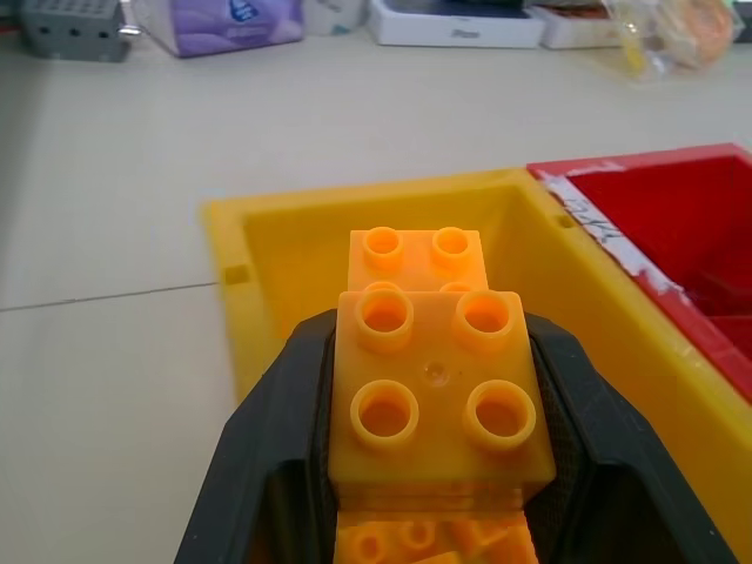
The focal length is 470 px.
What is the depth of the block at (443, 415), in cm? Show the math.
True size ≈ 3.6 cm
Endpoints: (441, 507), (446, 292)
Size in pixels = √((446 − 441)² + (507 − 292)²) = 215 px
Depth = focal length × true size ÷ size in pixels = 470 × 3.6 ÷ 215 = 7.9 cm
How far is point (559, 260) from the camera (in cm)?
14.9
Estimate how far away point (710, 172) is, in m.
0.201
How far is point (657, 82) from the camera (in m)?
0.464
